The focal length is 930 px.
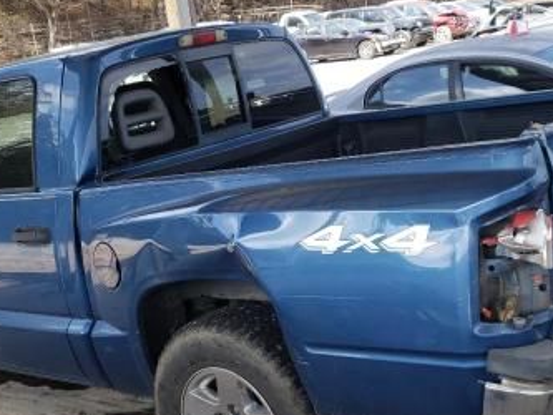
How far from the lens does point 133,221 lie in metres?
3.54

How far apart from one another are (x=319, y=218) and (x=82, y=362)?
1.57 m

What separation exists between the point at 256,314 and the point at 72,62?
4.42 feet

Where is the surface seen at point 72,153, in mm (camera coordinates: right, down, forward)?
(-838, -220, 3838)

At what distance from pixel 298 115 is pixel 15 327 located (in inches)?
70.5

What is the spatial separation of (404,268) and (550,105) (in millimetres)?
1910

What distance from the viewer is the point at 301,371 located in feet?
10.2

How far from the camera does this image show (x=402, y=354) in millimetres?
2844

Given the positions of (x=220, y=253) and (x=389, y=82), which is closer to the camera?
(x=220, y=253)

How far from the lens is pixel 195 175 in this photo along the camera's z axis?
3447 mm

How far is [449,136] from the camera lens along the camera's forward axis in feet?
15.7

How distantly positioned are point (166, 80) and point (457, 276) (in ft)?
6.65

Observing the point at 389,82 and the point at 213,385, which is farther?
the point at 389,82

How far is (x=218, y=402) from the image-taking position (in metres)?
3.46

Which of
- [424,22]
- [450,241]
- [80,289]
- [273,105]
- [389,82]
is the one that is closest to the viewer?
[450,241]

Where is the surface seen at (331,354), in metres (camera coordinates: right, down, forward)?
(0.18, 0.48, 2.99)

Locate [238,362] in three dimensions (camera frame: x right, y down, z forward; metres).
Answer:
(-0.14, 0.56, 3.31)

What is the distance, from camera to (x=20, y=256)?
13.3 ft

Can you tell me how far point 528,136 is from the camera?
2806mm

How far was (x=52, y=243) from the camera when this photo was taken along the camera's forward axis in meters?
3.90

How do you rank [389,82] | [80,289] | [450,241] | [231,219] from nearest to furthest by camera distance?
[450,241] → [231,219] → [80,289] → [389,82]

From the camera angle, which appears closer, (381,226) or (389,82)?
(381,226)

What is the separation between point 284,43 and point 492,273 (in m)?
2.48
